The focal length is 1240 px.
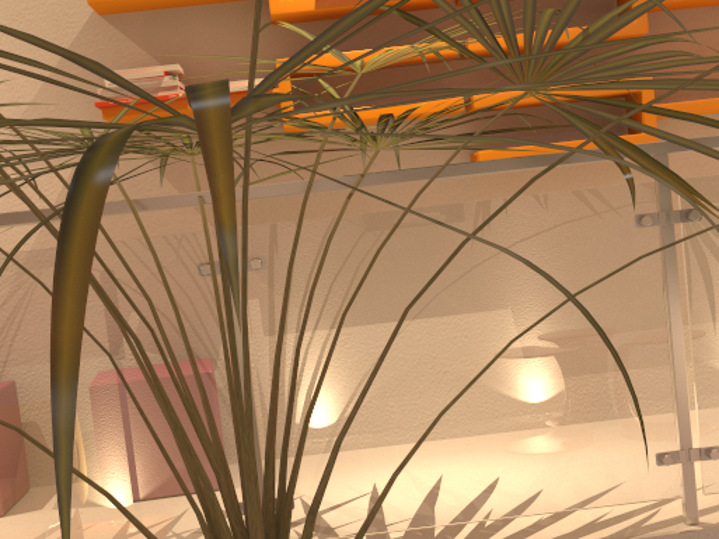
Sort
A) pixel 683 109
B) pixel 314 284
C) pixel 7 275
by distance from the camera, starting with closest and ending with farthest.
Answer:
1. pixel 314 284
2. pixel 7 275
3. pixel 683 109

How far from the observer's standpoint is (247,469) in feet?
6.38

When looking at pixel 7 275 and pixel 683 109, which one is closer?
pixel 7 275

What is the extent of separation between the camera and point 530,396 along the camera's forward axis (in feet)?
9.33

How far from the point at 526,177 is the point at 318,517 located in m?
1.80

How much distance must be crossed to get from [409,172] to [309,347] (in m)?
0.46

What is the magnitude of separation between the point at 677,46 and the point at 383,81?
101 centimetres

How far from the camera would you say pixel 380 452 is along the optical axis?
283 centimetres

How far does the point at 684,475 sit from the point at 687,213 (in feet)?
2.01

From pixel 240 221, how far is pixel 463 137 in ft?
10.1

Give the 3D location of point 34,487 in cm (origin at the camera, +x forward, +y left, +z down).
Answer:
(280, 74, 50)

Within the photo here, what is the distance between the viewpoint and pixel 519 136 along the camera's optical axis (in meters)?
4.25

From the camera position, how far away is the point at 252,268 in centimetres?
279

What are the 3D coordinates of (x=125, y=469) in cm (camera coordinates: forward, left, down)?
(281, 53, 46)

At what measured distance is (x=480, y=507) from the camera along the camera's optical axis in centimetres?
285

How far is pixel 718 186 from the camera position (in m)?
2.84

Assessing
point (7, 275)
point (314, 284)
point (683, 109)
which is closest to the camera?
point (314, 284)

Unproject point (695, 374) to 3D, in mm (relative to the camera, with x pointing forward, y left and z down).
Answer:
(2857, -777, 243)

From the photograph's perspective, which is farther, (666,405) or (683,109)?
(683,109)

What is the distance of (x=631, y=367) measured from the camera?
9.35ft

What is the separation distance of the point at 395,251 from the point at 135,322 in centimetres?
61

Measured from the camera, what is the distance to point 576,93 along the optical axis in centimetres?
403

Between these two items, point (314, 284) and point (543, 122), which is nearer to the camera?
point (314, 284)
